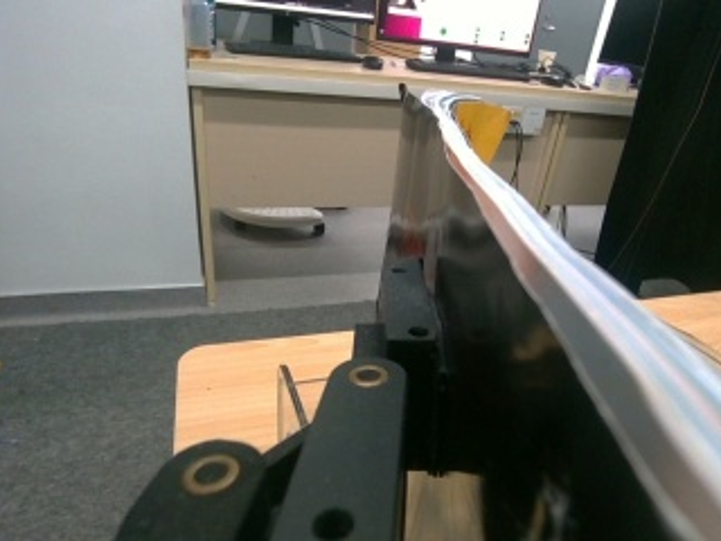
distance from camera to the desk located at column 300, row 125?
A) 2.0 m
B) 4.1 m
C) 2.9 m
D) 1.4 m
D
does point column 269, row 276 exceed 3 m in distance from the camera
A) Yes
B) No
B
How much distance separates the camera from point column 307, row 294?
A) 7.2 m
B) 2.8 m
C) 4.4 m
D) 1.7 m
D
